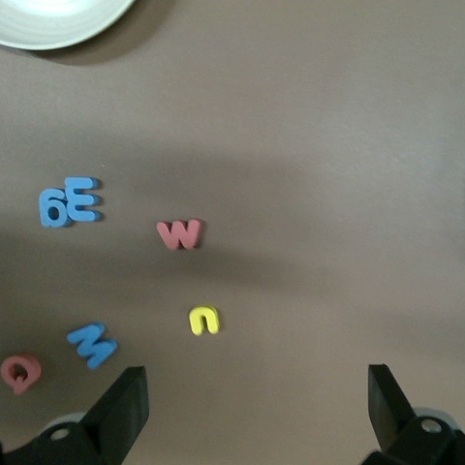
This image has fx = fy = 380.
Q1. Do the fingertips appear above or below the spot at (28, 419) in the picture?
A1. Above

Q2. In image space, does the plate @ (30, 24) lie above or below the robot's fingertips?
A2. Above

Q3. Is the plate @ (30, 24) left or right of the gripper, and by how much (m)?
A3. Left: 0.182 m

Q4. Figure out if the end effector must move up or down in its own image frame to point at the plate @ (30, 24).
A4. Up

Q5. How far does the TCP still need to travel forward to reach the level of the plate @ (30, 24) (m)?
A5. 0.148 m

